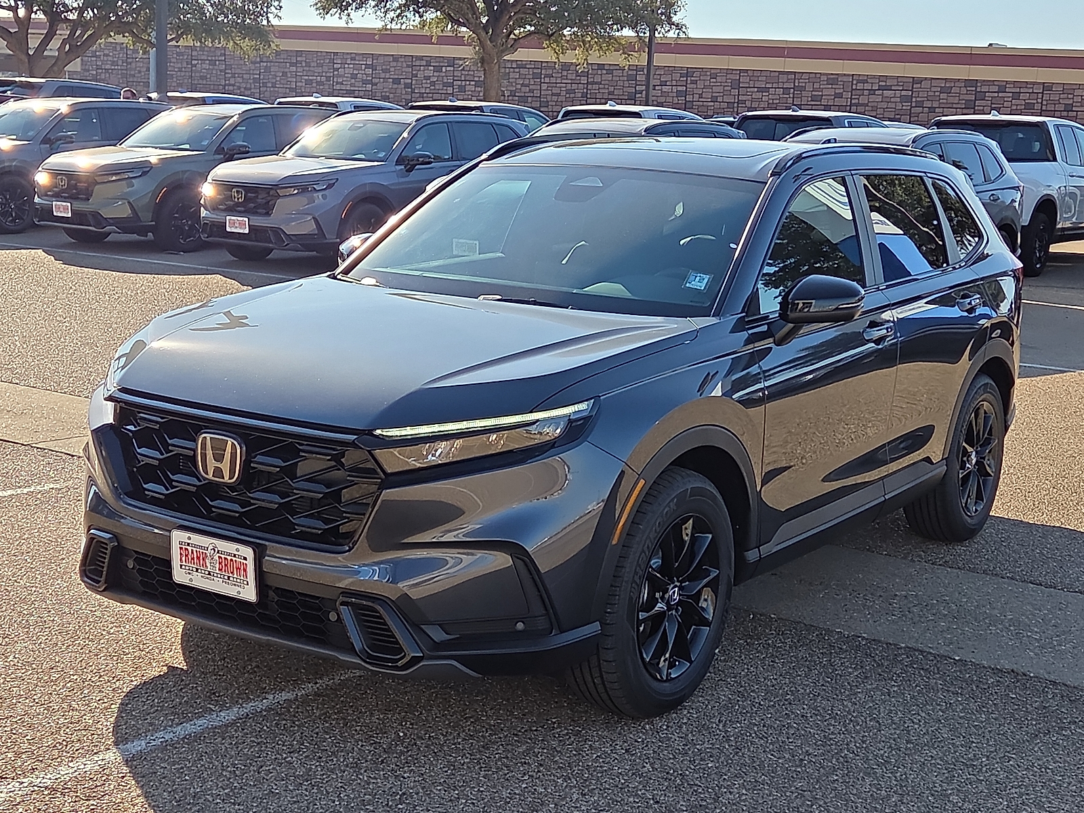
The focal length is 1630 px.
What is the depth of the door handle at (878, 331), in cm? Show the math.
Edges: (862, 332), (894, 332)
Real span ≈ 11.3 cm
Span in the image = 894 − 862 = 32 px
Distance = focal length × real span ÷ span in the image = 1630 × 11.3 ÷ 32 = 575.6 cm
